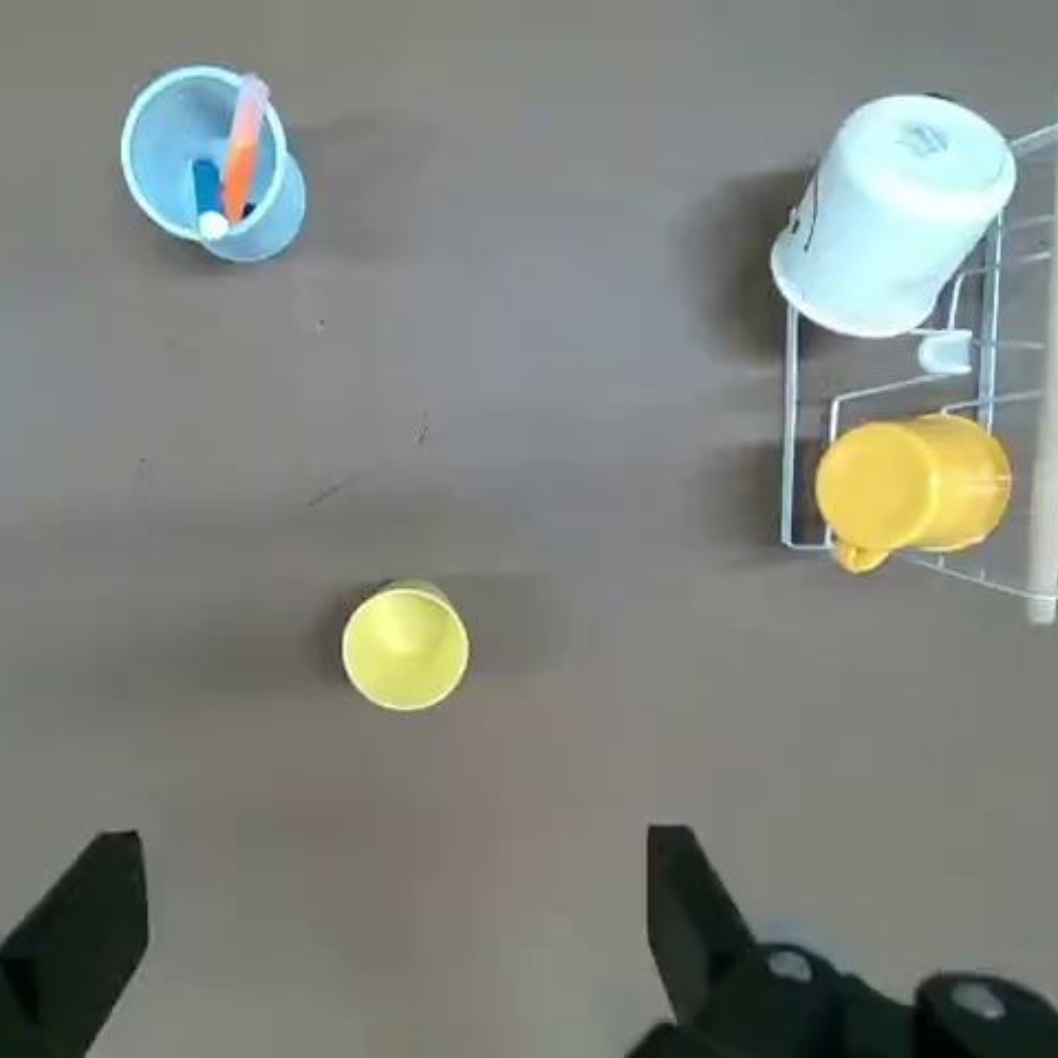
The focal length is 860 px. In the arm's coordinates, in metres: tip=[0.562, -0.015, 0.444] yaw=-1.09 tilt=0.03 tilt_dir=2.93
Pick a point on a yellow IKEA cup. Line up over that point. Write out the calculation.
Yellow IKEA cup: at (404, 646)
Where the gripper would land: (453, 523)
Error right in the image ≈ -0.032 m
Error up in the image ≈ -0.076 m
Image right, in the arm's axes = (cos(yaw), sin(yaw)) = (cos(-1.09), sin(-1.09)) = (0.462, -0.887)
Image up, in the arm's axes = (-sin(yaw), cos(yaw)) = (0.887, 0.462)
Move = error right × image right + error up × image up = -0.032 × (0.462, -0.887) + (-0.076) × (0.887, 0.462) = (-0.082, -0.007) m
New position = tip + move = (0.562, -0.015) + (-0.082, -0.007) = (0.480, -0.022) m
Distance to move = √((-0.082)² + (-0.007)²) = 0.082 m
Lined up before moving (within 0.02 m)? 0.082 ≥ 0.02, so no
